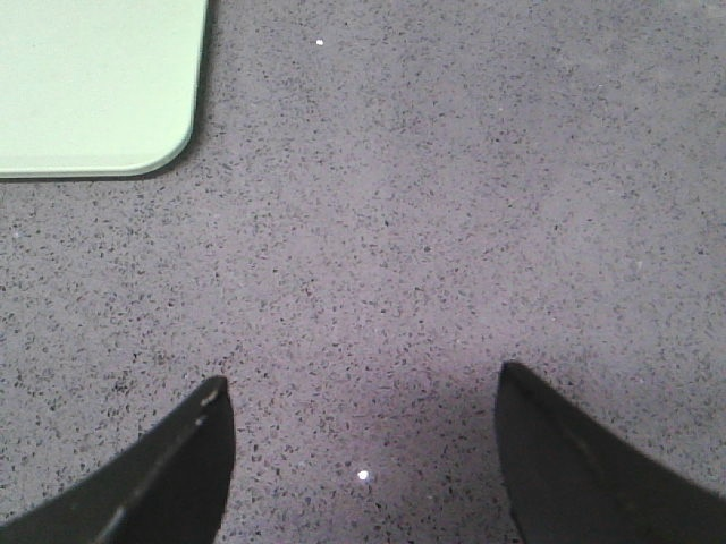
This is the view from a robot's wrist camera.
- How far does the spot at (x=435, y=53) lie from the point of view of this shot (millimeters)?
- 368 millimeters from the camera.
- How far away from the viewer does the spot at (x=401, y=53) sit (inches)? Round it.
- About 14 inches from the camera.
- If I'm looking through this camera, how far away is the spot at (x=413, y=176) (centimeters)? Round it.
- Roughly 32 centimeters.
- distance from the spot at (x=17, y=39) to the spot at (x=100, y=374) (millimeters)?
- Close to 243 millimeters.
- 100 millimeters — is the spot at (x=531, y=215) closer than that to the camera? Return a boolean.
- False
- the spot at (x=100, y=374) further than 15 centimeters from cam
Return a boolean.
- True
